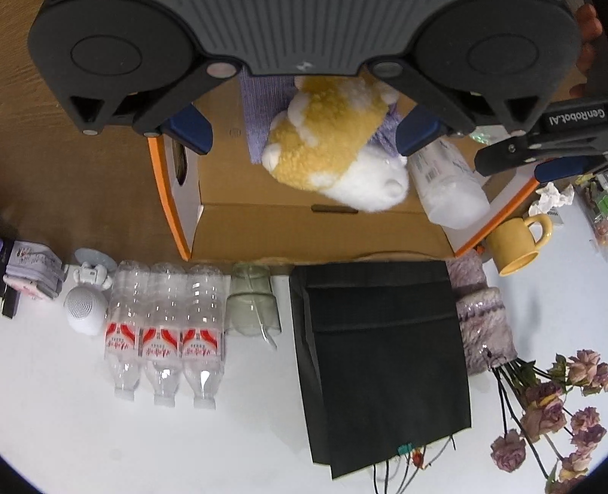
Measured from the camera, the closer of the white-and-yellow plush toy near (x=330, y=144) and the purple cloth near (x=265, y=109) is the white-and-yellow plush toy.
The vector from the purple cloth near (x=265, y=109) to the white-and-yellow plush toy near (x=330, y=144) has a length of 71 mm.
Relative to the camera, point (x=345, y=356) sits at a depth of 329 mm.
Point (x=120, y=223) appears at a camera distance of 320 mm.
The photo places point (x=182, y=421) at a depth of 322 mm.
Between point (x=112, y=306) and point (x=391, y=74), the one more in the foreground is point (x=391, y=74).
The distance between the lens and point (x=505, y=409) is 340 mm.
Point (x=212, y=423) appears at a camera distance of 333 mm.
